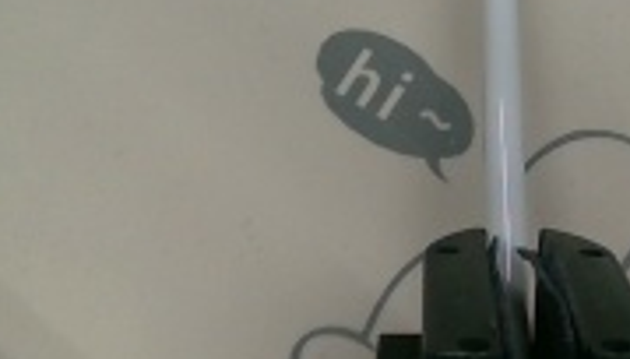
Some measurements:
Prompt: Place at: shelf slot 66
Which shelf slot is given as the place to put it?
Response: Slot 66

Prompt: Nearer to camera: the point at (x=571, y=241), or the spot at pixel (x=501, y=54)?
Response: The point at (x=571, y=241)

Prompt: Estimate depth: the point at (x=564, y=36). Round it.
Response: 14 centimeters

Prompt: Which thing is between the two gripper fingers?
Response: Stick

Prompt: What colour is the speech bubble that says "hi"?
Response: Dark grey

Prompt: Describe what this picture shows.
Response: A black gripper has a pale stick between its fingers, over a beige surface printed with a grey "hi ~" speech bubble and curved lines.

